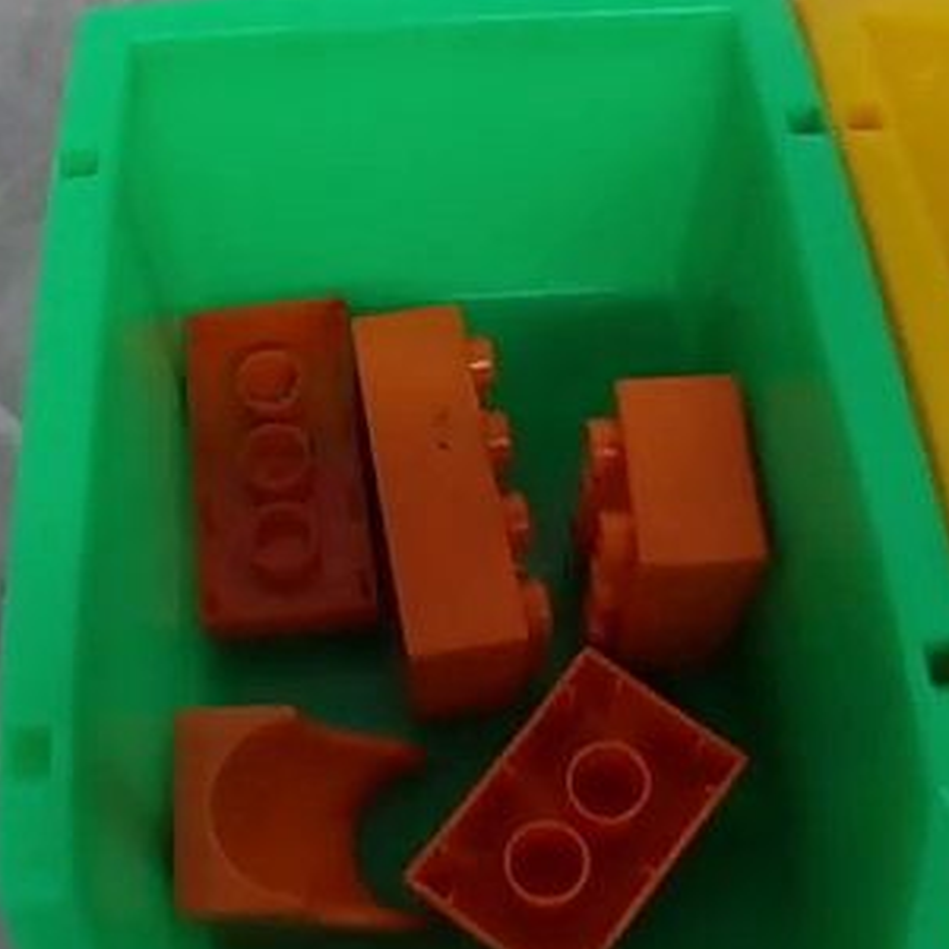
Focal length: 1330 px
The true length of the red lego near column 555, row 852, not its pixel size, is five centimetres.
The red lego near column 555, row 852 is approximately three centimetres in width.
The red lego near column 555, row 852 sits twenty centimetres from the camera.
